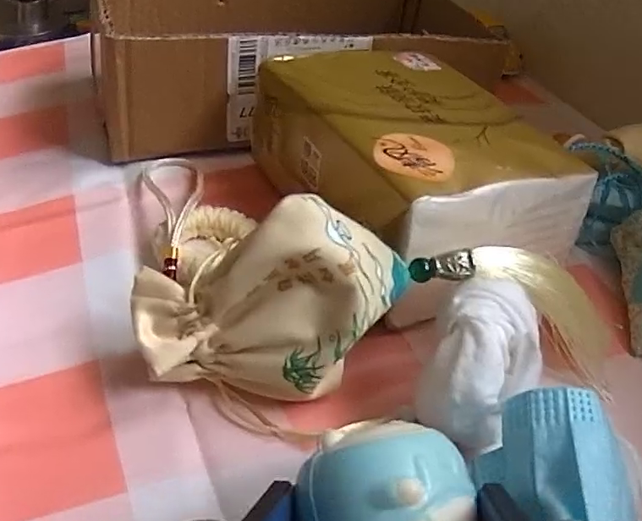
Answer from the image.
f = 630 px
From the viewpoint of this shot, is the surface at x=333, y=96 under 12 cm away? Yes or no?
No
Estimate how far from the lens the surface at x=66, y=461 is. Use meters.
~0.176 m
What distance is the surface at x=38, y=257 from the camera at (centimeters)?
~25.2 cm
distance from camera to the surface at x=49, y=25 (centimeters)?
~102.9 cm
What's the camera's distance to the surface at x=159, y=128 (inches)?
~12.0 in
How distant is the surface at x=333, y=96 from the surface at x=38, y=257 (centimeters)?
~14.0 cm
